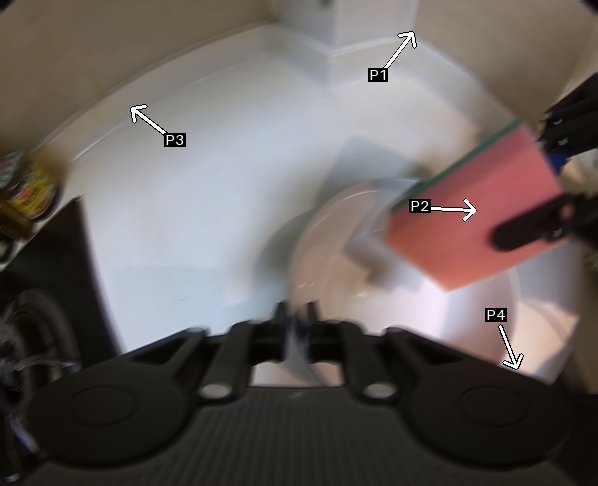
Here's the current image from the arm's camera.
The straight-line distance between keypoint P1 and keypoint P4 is 17.7 in.
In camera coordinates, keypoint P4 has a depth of 7.4 in.
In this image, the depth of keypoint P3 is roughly 12.3 in.
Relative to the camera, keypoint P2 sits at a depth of 4.7 in.
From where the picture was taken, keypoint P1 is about 11.9 in away.
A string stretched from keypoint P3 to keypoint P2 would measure 16.5 in.
